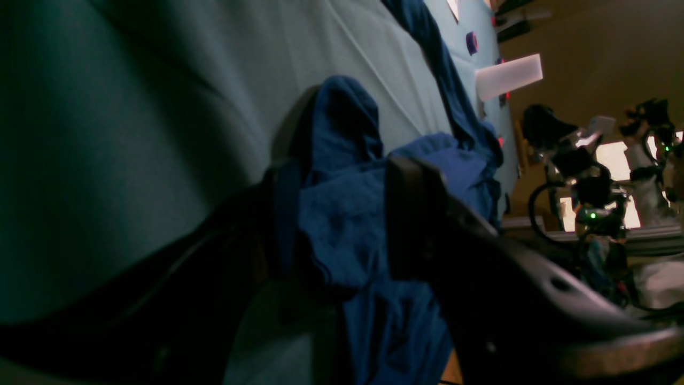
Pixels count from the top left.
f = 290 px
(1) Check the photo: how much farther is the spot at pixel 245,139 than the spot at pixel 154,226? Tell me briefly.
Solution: Roughly 0.039 meters.
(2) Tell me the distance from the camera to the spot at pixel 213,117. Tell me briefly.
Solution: Roughly 0.152 meters.
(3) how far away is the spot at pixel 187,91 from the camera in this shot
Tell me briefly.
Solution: It's about 0.142 meters away.
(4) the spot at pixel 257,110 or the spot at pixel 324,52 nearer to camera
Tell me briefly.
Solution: Going with the spot at pixel 257,110.
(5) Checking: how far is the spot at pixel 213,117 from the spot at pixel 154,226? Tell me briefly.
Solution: My estimate is 0.062 meters.
